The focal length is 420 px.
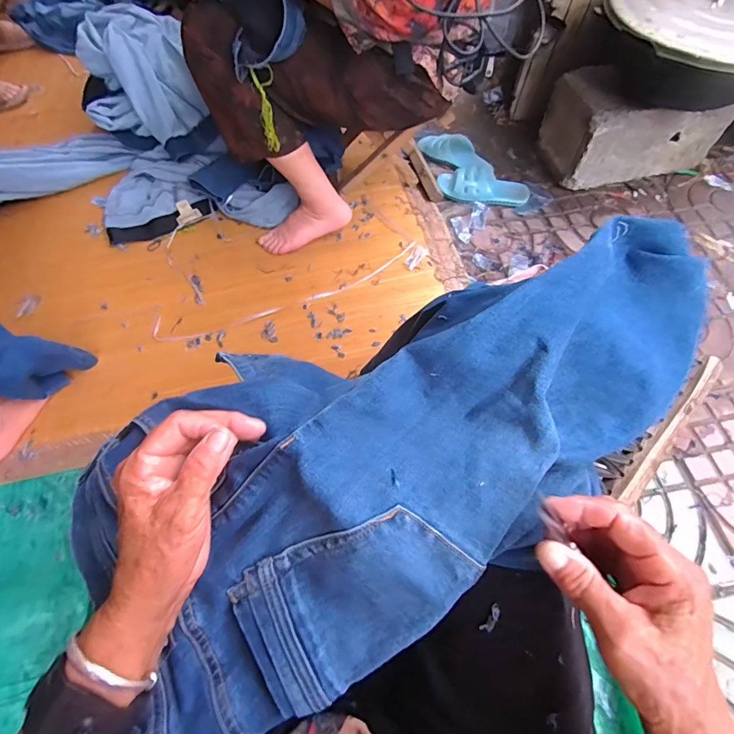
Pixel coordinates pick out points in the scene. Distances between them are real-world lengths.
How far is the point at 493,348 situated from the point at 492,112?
3.921 feet

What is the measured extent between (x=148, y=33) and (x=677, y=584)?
141.6 centimetres

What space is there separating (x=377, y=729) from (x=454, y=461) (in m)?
0.227

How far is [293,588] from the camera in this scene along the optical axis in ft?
0.920

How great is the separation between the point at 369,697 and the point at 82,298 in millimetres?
925

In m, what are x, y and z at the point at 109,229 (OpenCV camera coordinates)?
(-0.600, -0.320, 0.981)

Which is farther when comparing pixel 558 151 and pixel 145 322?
pixel 558 151

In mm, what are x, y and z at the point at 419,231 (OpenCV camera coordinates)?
(122, -317, 979)

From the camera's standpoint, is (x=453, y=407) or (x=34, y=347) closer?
(x=453, y=407)

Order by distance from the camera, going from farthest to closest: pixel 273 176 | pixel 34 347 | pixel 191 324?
1. pixel 273 176
2. pixel 191 324
3. pixel 34 347

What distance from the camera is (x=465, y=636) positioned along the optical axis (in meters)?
0.303

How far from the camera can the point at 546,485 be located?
30.4 cm

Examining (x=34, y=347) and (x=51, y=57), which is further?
(x=51, y=57)

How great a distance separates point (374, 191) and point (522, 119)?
0.501 metres

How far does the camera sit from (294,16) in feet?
2.059

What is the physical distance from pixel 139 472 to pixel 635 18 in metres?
1.051

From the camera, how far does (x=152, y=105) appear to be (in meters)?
1.007

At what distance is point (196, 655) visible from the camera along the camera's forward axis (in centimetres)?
28.5

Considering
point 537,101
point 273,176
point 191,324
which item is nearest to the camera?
point 191,324

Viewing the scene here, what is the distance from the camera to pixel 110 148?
1.092m

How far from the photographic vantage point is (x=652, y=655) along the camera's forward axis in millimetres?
206

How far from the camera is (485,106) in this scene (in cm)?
121.9

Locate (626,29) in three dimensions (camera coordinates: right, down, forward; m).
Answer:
(0.462, -0.601, 0.746)
